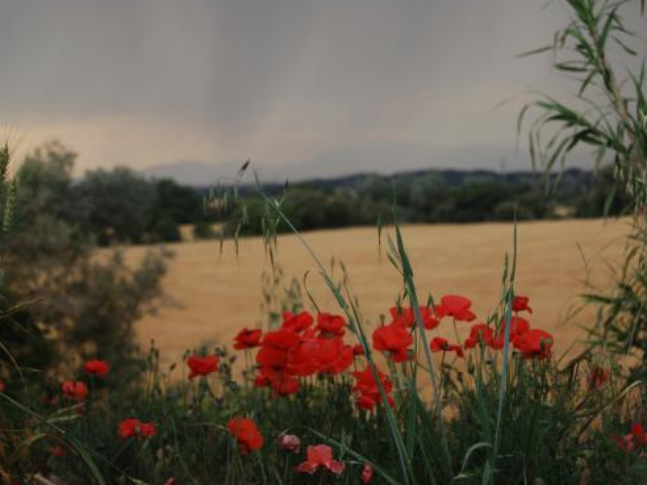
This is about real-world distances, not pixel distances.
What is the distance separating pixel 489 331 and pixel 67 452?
215cm

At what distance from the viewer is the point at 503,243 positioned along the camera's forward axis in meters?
19.8

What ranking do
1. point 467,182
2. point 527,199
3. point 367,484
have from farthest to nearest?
point 467,182 > point 527,199 > point 367,484

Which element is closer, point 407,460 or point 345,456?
point 407,460

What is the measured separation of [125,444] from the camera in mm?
3015

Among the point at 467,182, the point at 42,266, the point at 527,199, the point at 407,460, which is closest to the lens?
the point at 407,460

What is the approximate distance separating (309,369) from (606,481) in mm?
1015

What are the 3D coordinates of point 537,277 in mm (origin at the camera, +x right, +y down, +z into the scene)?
(3925, 652, 13955)

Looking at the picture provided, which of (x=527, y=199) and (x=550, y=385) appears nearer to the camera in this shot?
(x=550, y=385)

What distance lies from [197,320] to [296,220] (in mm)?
10471

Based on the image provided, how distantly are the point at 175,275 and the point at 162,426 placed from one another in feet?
51.5

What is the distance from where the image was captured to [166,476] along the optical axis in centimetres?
313

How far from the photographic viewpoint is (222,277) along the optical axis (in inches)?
720

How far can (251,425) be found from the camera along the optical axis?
2313 mm

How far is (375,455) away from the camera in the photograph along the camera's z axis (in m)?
2.80

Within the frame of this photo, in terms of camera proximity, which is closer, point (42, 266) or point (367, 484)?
point (367, 484)

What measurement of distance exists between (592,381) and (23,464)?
2.15 metres

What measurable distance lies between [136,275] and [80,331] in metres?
0.92

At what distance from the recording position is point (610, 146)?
3.60 m

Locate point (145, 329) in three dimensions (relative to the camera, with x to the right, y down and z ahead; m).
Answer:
(-3.00, 1.46, 13.04)

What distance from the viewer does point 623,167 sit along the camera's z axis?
326 cm

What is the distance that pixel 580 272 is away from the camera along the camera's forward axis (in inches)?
575

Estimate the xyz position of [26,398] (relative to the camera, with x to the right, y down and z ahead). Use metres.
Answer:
(-0.94, 0.49, 2.46)
